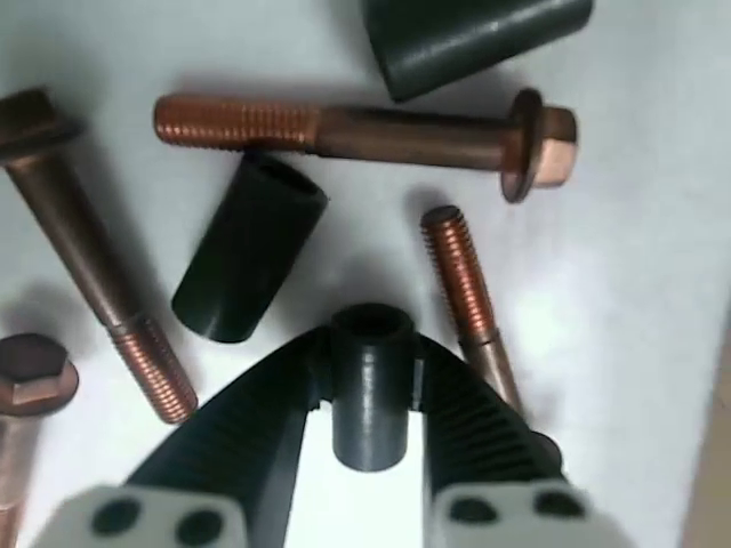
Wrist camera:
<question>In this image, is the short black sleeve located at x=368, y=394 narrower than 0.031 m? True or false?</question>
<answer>True.</answer>
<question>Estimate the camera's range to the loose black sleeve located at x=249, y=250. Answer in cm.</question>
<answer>I'd say 10.1 cm.</answer>
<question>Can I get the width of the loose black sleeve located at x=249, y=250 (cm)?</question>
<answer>Looks like 1.8 cm.</answer>
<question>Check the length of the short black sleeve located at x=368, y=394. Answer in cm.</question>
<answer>It comes to about 3.7 cm.</answer>
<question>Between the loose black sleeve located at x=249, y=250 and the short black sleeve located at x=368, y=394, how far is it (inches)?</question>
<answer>1.5 in</answer>
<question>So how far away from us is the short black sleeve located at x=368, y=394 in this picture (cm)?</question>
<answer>That's 10.8 cm.</answer>
